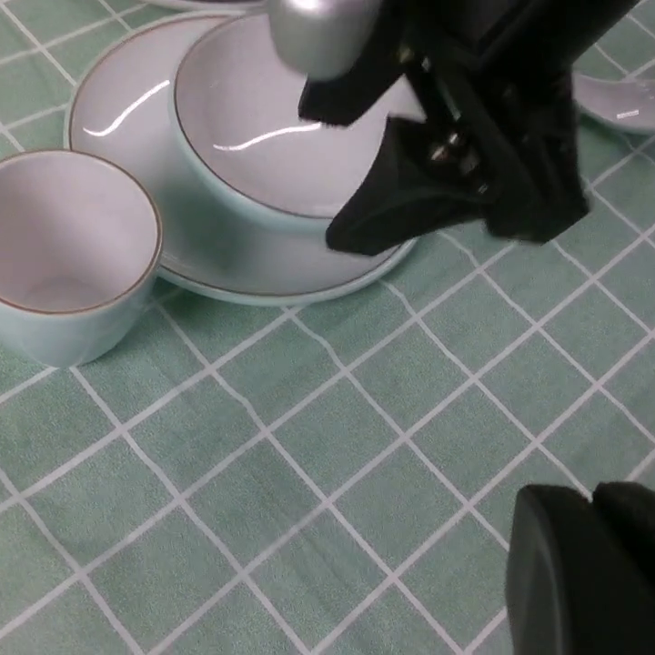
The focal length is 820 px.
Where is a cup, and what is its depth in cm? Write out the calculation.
Location: (55, 226)
Edges: (23, 354), (78, 153)
Size in the image = sqrt((78 - 23)^2 + (354 - 153)^2) = 208 px
True size: about 7.8 cm
Depth = focal length * true size / size in the image = 820 * 7.8 / 208 = 30.8 cm
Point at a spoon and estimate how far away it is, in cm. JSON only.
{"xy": [642, 105], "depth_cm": 47.6}
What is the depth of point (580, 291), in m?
0.416
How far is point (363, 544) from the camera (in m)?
0.333
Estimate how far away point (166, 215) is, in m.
0.381
